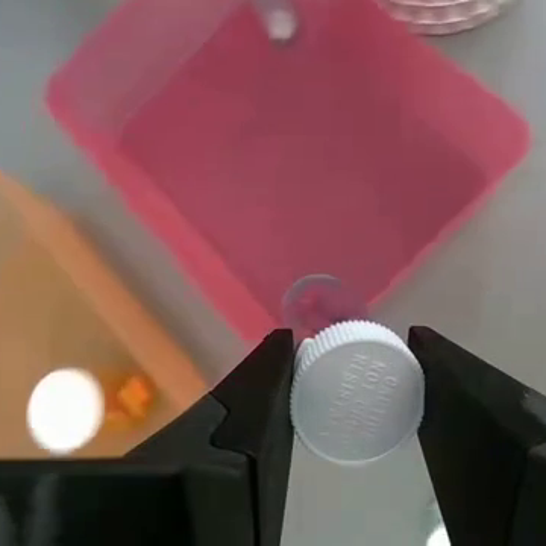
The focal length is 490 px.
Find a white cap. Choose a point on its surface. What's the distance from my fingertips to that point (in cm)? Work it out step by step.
Where the fingertips would meet: pixel (361, 352), depth ≈ 10.9 cm
White cap: pixel (358, 379), depth ≈ 9.0 cm
Forward = object depth − fingertip depth = 9.0 − 10.9 = -1.9 cm
Right of the fingertips ≈ -0.2 cm
Down from the fingertips ≈ 0.2 cm
Straight-line distance = √(forward² + right² + down²) = √((-1.9)² + (-0.2)² + 0.2²) = 1.9 cm
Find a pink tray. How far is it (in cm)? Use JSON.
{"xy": [302, 156], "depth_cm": 34.5}
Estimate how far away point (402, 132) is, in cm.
33.2
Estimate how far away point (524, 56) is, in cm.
32.2
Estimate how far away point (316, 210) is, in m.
0.336
